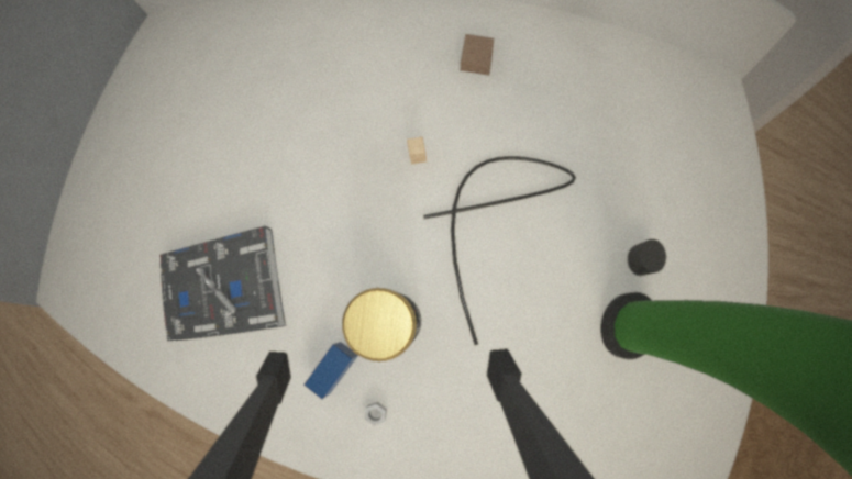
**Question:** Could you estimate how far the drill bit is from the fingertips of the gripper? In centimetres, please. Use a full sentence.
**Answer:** Distance from the claw tips to the drill bit is estimated at 38.8 centimetres.

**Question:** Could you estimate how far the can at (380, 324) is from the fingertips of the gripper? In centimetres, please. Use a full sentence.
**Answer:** Distance from the claw tips to the can at (380, 324) is estimated at 19.5 centimetres.

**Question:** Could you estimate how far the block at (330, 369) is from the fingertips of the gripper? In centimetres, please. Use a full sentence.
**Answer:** Distance from the claw tips to the block at (330, 369) is estimated at 29.0 centimetres.

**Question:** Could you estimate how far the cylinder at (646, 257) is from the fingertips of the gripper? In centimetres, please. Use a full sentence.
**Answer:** Distance from the claw tips to the cylinder at (646, 257) is estimated at 40.1 centimetres.

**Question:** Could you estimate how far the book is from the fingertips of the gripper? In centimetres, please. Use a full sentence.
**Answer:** Distance from the claw tips to the book is estimated at 39.0 centimetres.

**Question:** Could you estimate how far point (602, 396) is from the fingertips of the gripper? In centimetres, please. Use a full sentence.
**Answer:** Distance from the claw tips to point (602, 396) is estimated at 40.2 centimetres.

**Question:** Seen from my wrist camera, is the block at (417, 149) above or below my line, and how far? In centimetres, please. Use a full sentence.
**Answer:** To line the gripper up with the block at (417, 149) in its own frame, it must move 8.8 centimetres up.

